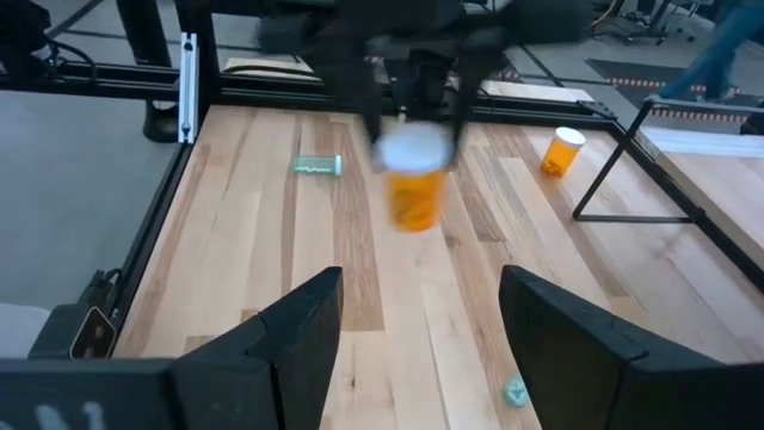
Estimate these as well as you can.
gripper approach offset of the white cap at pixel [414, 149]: 15.2 cm.
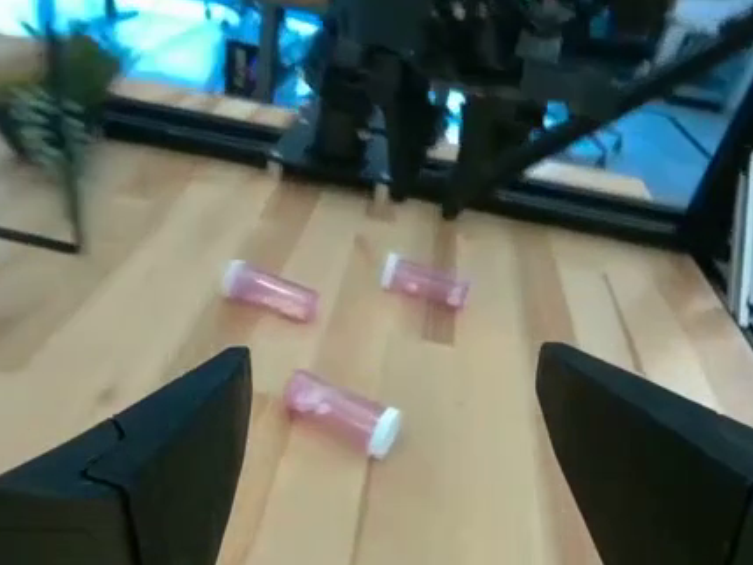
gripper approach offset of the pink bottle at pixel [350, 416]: 16.0 cm.
